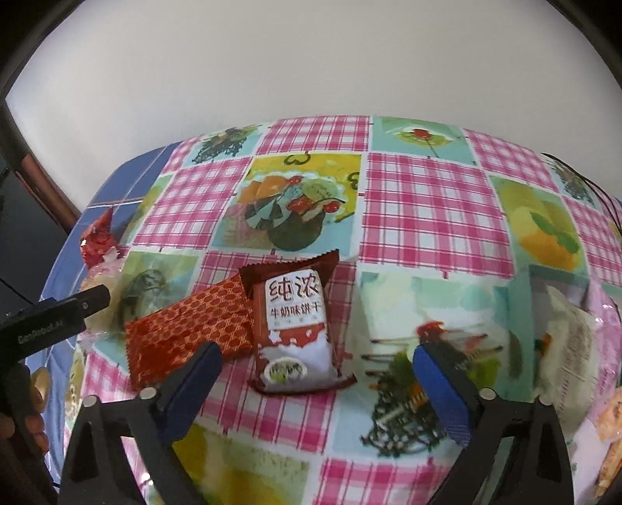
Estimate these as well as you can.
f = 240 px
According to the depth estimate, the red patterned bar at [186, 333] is 143 millimetres from the camera.
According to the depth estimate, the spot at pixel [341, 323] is 142 millimetres from the camera.
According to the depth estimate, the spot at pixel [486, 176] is 176 millimetres from the camera.
